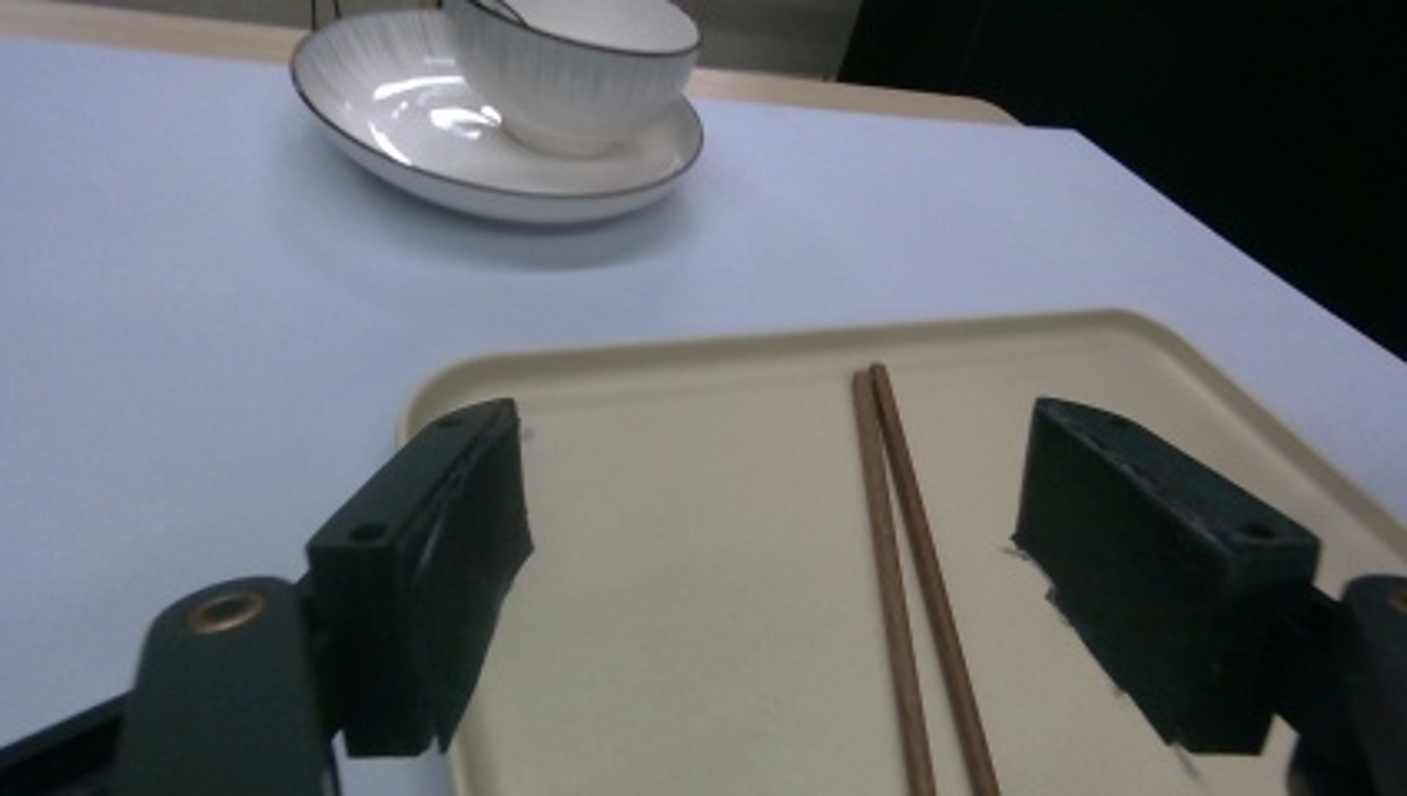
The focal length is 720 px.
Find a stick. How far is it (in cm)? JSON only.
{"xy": [867, 416], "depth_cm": 27.5}
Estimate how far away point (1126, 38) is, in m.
1.206
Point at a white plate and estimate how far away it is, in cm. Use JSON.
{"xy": [406, 117], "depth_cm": 33.4}
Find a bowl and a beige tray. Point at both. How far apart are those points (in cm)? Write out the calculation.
Bowl: at (579, 64), depth ≈ 29.1 cm
Beige tray: at (685, 671), depth ≈ 18.8 cm
Difference in the image plane ≈ 21.2 cm
Depth difference = 29.1 - 18.8 = 10.3 cm
Straight-line distance = √(difference in the image plane² + depth difference²) = √(21.2² + 10.3²) = 23.6 cm
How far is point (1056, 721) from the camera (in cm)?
20.8
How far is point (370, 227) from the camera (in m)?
0.287
